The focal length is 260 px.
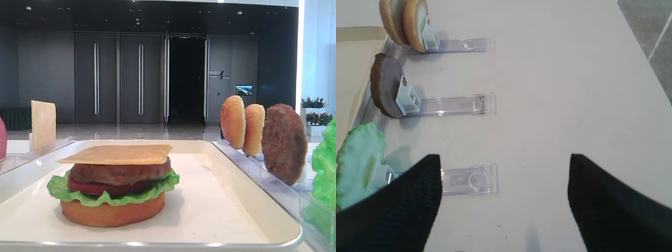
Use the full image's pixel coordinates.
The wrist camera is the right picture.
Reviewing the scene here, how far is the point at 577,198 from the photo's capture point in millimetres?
108

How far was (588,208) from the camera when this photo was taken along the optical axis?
0.098m

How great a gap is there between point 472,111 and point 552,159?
0.145 m

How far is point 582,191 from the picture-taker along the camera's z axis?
103mm

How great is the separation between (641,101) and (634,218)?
39.0 centimetres

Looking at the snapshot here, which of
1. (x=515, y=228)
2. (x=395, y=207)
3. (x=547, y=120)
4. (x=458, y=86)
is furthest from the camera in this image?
(x=458, y=86)

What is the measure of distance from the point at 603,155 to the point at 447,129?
227 millimetres

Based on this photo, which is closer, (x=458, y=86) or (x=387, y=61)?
(x=387, y=61)

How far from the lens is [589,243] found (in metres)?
0.099

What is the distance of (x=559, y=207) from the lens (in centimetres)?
31.5

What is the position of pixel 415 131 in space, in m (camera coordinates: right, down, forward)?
(-0.135, 0.020, 0.385)

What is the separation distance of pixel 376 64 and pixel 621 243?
34.1cm

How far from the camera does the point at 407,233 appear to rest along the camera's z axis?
0.280ft

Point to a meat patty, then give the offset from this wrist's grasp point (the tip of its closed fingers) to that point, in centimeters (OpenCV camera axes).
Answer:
[386,86], offset (-15.7, -6.6, 21.8)

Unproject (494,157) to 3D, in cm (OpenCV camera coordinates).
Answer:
(-1.5, 5.5, 35.6)

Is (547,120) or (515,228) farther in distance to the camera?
(547,120)

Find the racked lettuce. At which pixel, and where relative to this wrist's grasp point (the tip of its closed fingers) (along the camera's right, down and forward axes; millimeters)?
(359, 163), offset (-152, 23, 149)

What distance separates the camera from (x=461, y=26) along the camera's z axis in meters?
0.537

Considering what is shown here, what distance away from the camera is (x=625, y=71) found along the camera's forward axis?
446 millimetres
